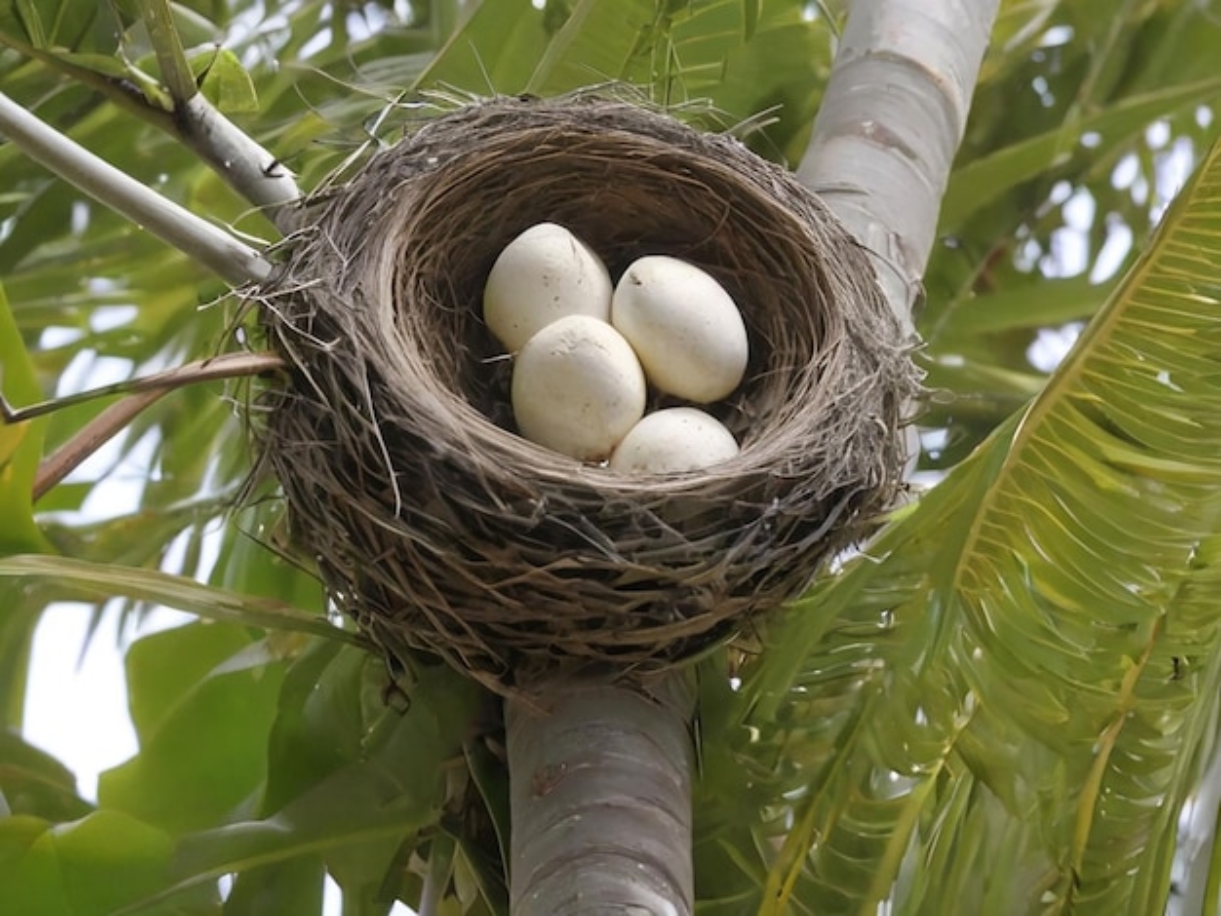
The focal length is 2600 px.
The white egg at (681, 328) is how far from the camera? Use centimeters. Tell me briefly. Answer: From the viewpoint of this photo, the white egg at (681, 328) is 46.1 centimeters away.
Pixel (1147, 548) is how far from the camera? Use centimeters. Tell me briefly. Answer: From the viewpoint of this photo, pixel (1147, 548) is 40.5 centimeters away.
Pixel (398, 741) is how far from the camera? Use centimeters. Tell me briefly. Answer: From the viewpoint of this photo, pixel (398, 741) is 42.2 centimeters away.
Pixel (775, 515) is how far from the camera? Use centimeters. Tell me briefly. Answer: From the viewpoint of this photo, pixel (775, 515) is 40.6 centimeters away.
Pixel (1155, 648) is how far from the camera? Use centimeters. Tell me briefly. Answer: From the viewpoint of this photo, pixel (1155, 648) is 40.8 centimeters away.
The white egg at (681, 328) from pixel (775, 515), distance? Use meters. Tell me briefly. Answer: The distance separating the white egg at (681, 328) and pixel (775, 515) is roughly 0.065 meters.
